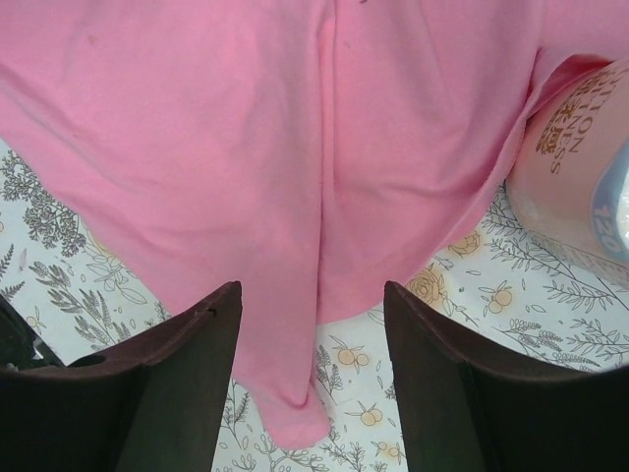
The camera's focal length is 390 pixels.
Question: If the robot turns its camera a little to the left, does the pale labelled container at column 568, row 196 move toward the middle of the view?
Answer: no

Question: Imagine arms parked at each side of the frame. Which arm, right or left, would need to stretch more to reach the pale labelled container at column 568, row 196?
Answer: left

